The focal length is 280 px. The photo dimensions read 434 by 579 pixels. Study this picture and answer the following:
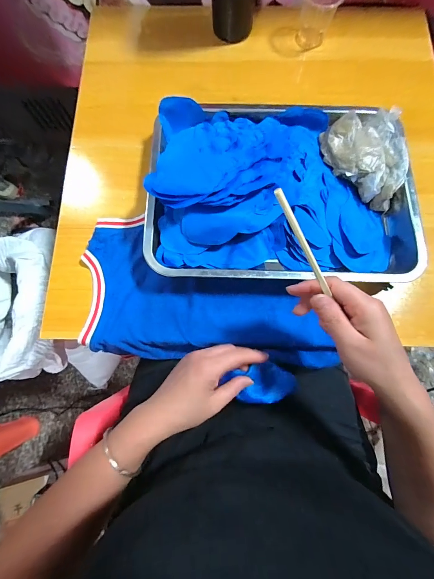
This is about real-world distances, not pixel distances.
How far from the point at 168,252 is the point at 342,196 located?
10.33 inches

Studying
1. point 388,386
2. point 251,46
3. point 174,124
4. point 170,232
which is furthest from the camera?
point 251,46

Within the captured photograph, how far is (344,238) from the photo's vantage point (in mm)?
374

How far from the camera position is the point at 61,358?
0.57 meters

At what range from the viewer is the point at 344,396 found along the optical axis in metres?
0.40

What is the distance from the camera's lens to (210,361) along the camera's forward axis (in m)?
0.29

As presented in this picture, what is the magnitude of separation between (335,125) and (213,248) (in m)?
0.27

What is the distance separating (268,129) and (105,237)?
274 mm

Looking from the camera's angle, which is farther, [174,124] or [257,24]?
[257,24]

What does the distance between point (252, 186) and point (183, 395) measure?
0.26m

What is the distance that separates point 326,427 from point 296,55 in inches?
25.46

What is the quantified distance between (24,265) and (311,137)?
583 millimetres

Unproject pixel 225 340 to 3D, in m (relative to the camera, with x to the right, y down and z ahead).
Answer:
(0.011, 0.068, 0.365)

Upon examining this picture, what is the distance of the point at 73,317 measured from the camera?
387 mm

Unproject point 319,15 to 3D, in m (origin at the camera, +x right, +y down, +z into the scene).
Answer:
(0.183, -0.492, 0.495)

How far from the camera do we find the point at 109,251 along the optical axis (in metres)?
0.39

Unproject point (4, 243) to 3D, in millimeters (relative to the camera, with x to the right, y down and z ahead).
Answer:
(-464, -100, 603)

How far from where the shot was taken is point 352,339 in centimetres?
23.7

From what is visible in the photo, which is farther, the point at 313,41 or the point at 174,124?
the point at 313,41

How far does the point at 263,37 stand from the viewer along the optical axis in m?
0.53

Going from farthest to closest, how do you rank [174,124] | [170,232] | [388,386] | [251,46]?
1. [251,46]
2. [174,124]
3. [170,232]
4. [388,386]

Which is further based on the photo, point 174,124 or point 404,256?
point 174,124

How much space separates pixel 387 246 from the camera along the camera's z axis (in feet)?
1.28
